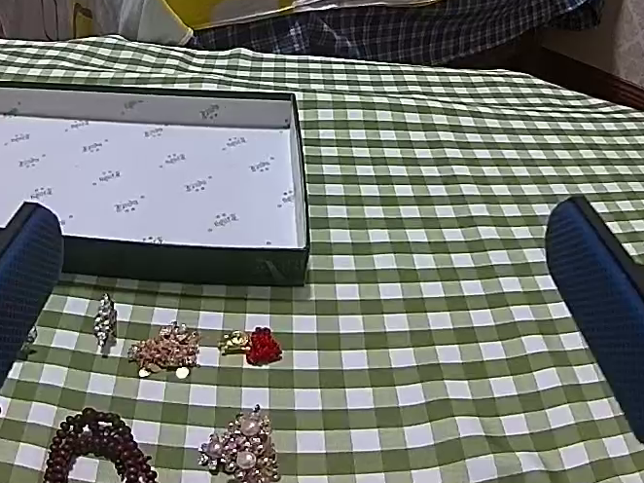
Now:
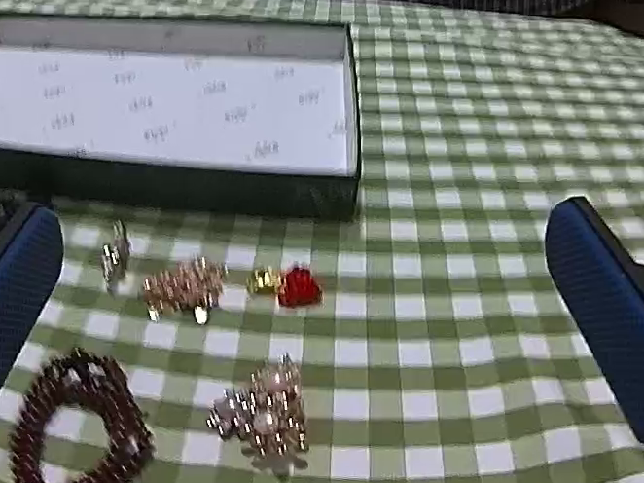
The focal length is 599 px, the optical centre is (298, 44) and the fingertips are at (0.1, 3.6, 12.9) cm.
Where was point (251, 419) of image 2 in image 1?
[234, 457]
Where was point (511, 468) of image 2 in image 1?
out of view
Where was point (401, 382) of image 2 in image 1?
[350, 422]
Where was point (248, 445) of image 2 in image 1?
[233, 477]
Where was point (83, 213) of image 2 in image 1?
[71, 285]
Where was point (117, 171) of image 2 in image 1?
[96, 248]
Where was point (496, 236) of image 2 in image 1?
[427, 294]
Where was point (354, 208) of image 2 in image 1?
[304, 274]
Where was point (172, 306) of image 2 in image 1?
[158, 366]
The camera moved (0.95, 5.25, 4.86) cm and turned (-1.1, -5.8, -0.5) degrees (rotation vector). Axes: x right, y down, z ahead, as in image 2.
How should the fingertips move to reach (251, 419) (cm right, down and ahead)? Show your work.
Match in image 1: (234, 457)
Lens distortion: too large to triangulate
Depth ≈ 20.2 cm
Right of the camera ≈ -1.8 cm
Down from the camera ≈ 14.8 cm
From the fingertips = (right, down, depth) - fingertips = (-1.8, 14.8, 20.2) - (0.1, 3.6, 12.9) = (-1.9, 11.2, 7.3) cm
Would the fingertips close on that exact spot? no
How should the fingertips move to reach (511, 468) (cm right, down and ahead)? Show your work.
Match in image 1: out of view, so can't triangulate
Depth ≈ 18.0 cm
Right of the camera ≈ 8.4 cm
Down from the camera ≈ 16.7 cm
From the fingertips = (right, down, depth) - fingertips = (8.4, 16.7, 18.0) - (0.1, 3.6, 12.9) = (8.3, 13.1, 5.1) cm
Would the fingertips close on that exact spot? no
